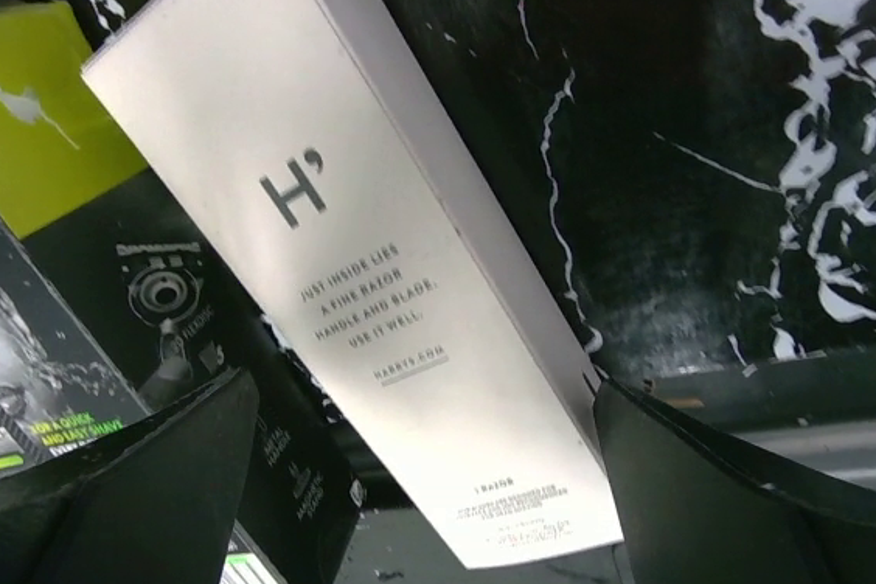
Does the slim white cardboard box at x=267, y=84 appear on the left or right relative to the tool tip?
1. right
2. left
2
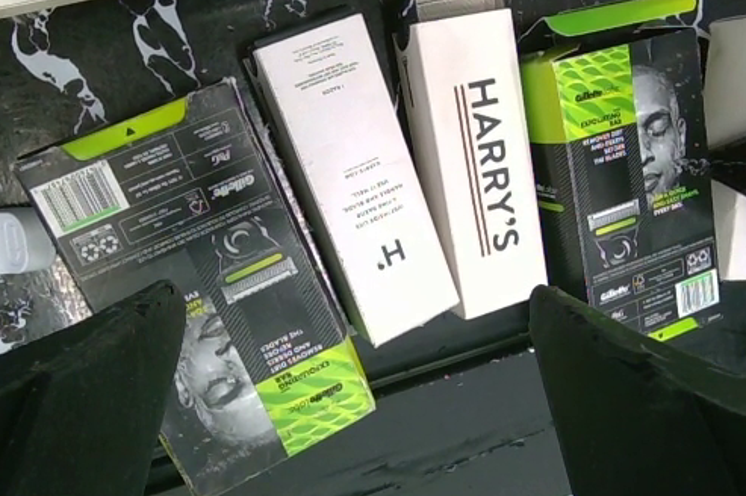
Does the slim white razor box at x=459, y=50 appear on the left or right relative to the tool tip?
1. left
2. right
2
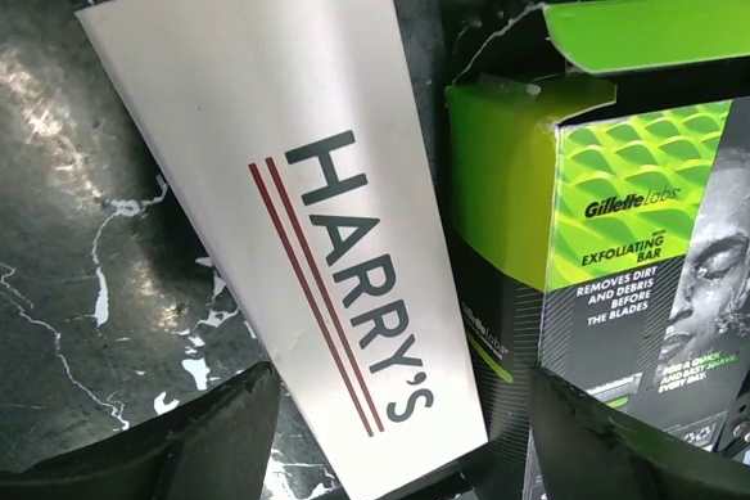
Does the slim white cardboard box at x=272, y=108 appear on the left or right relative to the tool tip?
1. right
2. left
2
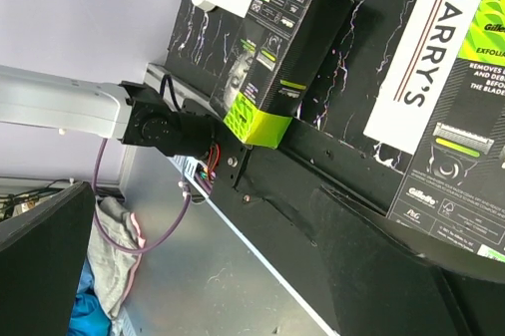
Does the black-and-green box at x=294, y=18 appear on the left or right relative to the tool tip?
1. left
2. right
2
